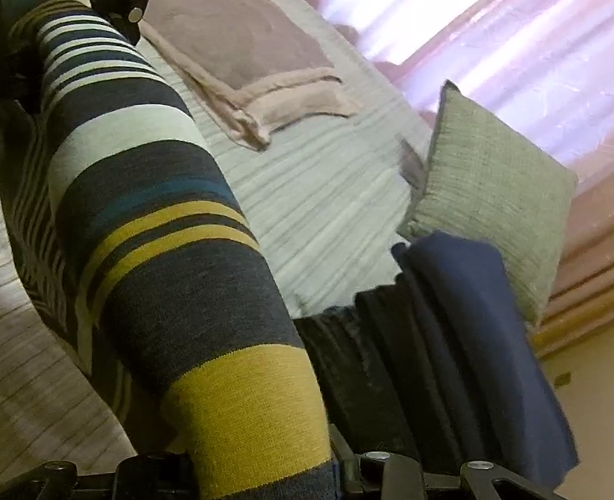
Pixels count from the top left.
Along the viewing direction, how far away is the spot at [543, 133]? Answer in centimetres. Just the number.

172.3

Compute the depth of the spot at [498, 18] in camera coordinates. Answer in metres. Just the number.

1.576

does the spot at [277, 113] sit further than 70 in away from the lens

no

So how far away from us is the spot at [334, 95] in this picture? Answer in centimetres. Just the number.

102.4

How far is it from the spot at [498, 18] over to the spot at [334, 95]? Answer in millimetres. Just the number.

1072

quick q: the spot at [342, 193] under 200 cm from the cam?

yes

